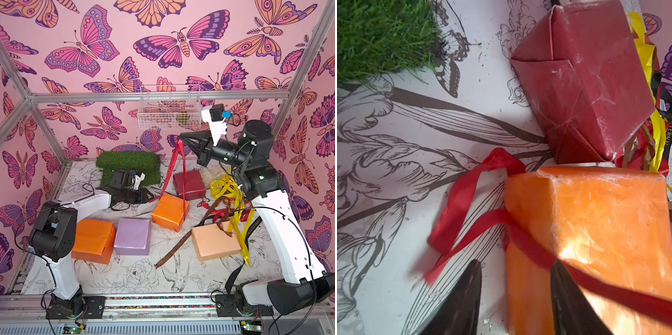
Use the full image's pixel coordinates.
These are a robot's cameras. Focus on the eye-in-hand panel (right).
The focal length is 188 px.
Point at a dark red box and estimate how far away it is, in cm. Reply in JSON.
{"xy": [581, 78], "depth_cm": 16.5}
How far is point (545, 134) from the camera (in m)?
0.227
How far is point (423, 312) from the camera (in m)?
0.138
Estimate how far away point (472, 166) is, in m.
0.174
